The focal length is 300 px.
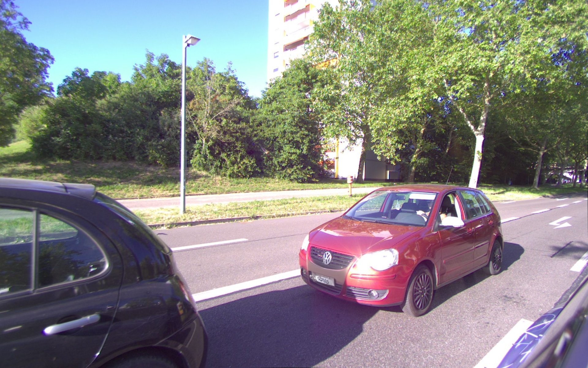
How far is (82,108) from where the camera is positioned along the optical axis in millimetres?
18989

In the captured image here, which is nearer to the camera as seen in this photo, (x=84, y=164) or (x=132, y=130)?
(x=84, y=164)

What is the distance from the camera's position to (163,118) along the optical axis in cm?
2164

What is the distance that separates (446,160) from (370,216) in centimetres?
4395

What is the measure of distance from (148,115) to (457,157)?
39.2 meters

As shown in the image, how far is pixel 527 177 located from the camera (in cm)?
6860

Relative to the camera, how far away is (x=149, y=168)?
19.6m

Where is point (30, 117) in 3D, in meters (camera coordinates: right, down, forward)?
(-18.60, -4.30, 21.78)

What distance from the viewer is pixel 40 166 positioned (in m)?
17.5

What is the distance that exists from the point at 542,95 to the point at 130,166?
31886 mm

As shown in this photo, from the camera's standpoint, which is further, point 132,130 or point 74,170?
point 132,130

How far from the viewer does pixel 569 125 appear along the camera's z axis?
1421 inches

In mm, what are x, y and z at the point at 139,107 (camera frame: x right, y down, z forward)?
(-10532, -4895, 21270)

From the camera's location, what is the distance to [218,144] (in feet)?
71.1

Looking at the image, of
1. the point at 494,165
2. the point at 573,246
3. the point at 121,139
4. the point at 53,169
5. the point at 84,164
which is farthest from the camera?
the point at 494,165

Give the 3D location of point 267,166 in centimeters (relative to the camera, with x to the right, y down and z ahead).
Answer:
(-175, -102, 2386)

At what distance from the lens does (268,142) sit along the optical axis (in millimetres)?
24133

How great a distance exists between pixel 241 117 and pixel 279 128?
365 centimetres

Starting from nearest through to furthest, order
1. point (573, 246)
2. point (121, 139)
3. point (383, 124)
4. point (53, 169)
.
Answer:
point (573, 246)
point (53, 169)
point (121, 139)
point (383, 124)

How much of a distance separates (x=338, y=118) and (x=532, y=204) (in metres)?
13.6

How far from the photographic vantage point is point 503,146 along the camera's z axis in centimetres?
5029

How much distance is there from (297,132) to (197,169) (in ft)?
27.7

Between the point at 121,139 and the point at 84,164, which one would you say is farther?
the point at 121,139
